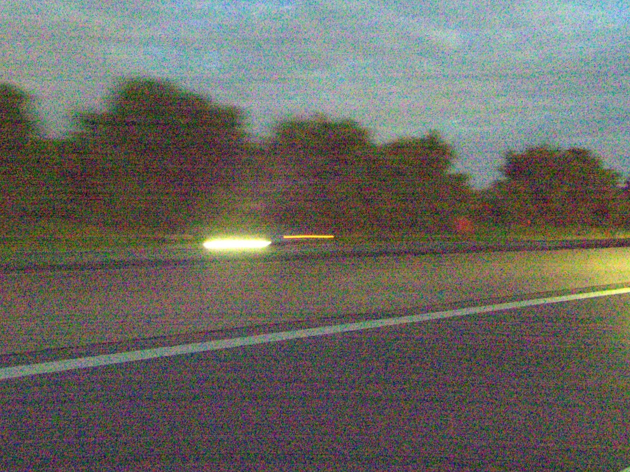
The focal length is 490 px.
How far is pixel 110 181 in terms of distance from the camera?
27.8m

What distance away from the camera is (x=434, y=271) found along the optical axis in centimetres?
872

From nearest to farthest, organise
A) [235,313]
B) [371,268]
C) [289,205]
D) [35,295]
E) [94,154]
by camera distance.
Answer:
1. [35,295]
2. [235,313]
3. [371,268]
4. [94,154]
5. [289,205]

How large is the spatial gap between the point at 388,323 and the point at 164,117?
86.5 ft

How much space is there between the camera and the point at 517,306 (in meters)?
8.43

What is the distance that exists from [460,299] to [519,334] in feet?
7.42

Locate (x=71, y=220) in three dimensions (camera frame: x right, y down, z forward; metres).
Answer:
(-14.21, -0.83, 27.25)

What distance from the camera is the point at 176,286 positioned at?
19.0 feet

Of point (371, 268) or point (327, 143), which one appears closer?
point (371, 268)

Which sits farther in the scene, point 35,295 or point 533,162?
point 533,162

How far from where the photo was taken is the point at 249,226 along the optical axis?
33767mm

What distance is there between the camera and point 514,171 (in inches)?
2255

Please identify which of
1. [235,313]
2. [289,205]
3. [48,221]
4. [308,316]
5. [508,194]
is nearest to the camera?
[235,313]

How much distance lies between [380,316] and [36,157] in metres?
25.5

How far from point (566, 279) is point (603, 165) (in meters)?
59.2

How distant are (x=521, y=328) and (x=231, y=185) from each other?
27.6 m

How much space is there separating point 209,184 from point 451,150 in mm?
22532

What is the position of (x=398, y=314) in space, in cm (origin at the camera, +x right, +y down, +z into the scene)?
(121, 110, 746)

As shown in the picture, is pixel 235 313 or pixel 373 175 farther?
pixel 373 175

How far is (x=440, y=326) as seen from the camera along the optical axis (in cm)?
679

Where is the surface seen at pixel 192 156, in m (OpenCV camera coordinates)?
(-7.74, -4.82, 30.11)

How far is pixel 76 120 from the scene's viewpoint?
28.2 meters

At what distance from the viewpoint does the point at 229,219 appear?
108 ft
